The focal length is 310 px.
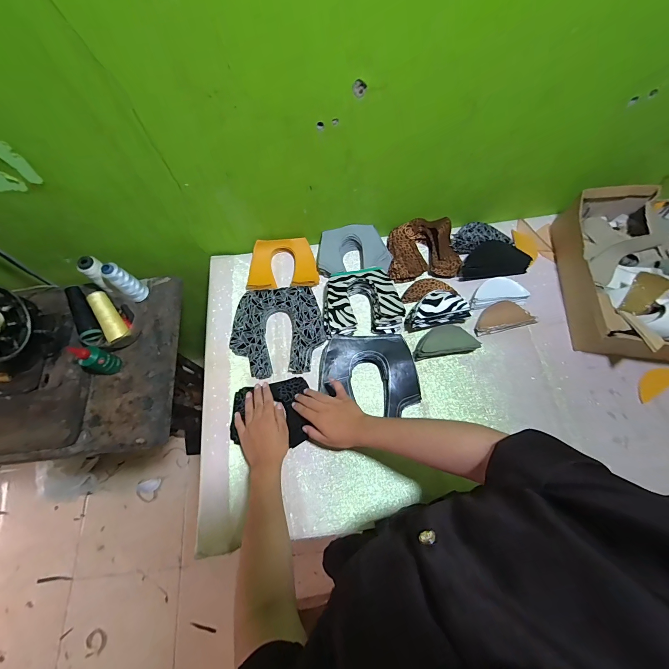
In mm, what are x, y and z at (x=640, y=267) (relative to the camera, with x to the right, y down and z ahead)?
(577, -126, 585)

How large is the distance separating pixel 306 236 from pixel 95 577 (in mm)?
1446

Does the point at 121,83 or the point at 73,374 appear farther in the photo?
the point at 73,374

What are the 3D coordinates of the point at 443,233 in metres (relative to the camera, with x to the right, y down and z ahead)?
(0.242, -0.226, 0.686)

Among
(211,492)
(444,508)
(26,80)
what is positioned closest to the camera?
(444,508)

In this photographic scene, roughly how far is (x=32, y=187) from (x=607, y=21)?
36.10 inches

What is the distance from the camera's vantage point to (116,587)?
1.13 m

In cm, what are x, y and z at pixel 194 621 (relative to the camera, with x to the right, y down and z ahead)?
(-48.4, 99.3, 108.6)

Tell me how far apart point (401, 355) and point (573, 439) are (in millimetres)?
338

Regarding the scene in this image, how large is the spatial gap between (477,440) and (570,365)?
0.40 metres

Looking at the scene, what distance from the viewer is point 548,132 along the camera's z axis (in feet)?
1.83

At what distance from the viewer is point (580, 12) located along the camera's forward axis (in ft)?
1.27

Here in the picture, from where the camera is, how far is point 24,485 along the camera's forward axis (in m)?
1.29

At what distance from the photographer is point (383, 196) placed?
63.5cm

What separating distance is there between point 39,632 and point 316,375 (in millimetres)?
1432

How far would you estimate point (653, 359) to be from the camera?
58.5cm

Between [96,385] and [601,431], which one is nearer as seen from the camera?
[601,431]

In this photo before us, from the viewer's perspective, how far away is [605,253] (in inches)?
24.33

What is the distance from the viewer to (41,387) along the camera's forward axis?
629 mm

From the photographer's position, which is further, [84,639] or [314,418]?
[84,639]

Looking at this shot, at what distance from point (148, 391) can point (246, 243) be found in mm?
398

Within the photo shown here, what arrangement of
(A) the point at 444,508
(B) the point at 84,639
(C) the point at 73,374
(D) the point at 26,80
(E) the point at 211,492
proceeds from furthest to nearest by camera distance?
(B) the point at 84,639 → (C) the point at 73,374 → (E) the point at 211,492 → (D) the point at 26,80 → (A) the point at 444,508

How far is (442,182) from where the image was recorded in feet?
1.96
